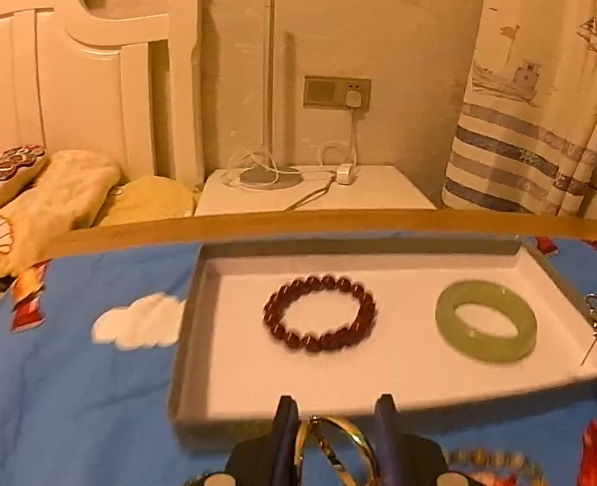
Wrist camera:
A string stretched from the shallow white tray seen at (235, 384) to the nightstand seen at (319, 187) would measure 741 mm.
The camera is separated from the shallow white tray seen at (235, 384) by 225 mm.
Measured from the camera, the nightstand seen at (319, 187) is 930 mm away.
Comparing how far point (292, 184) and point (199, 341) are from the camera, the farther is point (292, 184).
